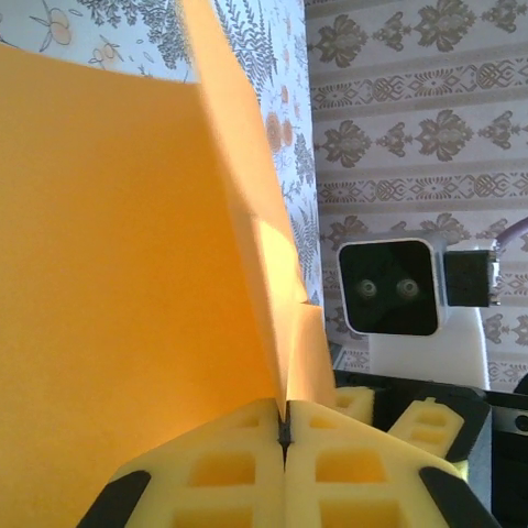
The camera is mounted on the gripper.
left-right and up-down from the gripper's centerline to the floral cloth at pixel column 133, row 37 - 81 mm to the left, then 82 mm up.
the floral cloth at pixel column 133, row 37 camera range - 236 mm.
